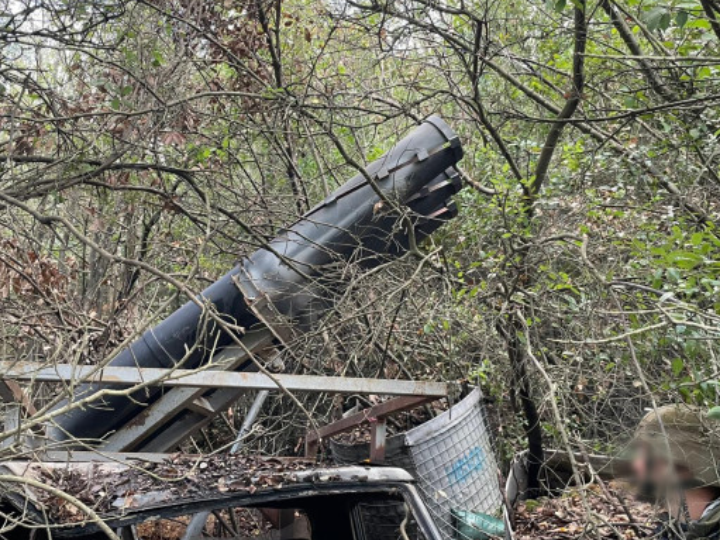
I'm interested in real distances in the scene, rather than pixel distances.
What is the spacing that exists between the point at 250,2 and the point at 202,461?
16.0ft

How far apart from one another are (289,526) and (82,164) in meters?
2.65

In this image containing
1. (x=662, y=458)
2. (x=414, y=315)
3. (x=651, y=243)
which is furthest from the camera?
(x=414, y=315)

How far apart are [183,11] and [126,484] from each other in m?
4.63

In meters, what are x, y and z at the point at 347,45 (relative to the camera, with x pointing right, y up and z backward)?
(-0.15, 2.54, -8.80)

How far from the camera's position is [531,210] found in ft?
18.2

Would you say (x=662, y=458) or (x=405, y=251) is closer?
(x=662, y=458)

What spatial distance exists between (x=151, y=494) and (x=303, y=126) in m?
4.33

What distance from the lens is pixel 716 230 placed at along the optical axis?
426 cm

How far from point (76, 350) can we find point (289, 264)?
1.77m

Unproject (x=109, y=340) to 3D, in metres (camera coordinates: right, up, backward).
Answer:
(-1.93, -0.54, -5.85)

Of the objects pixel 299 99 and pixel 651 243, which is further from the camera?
pixel 299 99

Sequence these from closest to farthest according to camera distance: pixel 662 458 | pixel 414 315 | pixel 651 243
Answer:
pixel 662 458
pixel 651 243
pixel 414 315

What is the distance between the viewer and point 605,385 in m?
5.05

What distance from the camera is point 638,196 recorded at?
5775 millimetres

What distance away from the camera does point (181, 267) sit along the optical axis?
7643 mm

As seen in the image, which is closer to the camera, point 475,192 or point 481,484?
point 481,484

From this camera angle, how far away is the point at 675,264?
3570 millimetres

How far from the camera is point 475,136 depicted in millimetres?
7751

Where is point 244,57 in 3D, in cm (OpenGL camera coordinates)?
(-110, 202, -733)

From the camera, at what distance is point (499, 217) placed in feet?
18.4

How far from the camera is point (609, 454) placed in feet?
13.3

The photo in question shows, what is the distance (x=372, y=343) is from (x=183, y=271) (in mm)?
2638
